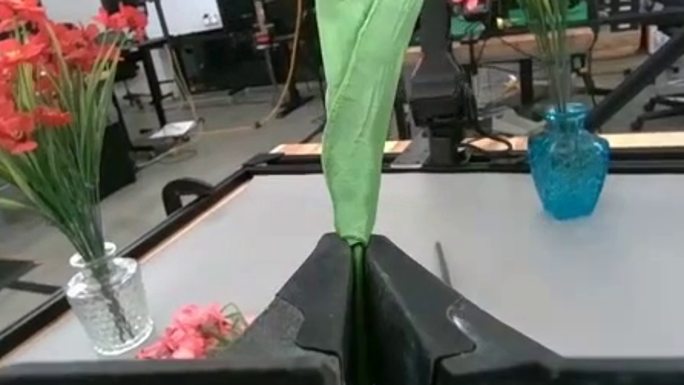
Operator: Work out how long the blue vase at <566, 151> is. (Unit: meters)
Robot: 0.128 meters.
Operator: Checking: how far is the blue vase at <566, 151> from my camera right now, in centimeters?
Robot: 55.1 centimeters from the camera.
